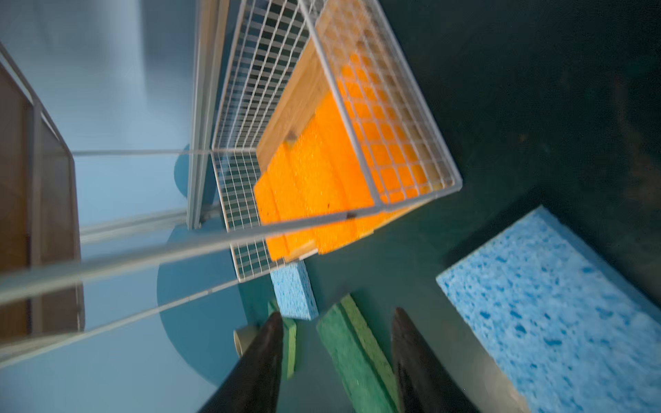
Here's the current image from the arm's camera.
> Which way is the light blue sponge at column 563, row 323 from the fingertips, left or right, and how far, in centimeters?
11.2 cm right or so.
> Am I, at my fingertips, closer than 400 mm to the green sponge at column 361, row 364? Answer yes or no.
yes
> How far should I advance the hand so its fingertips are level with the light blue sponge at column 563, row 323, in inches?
I'd say 0.5 in.
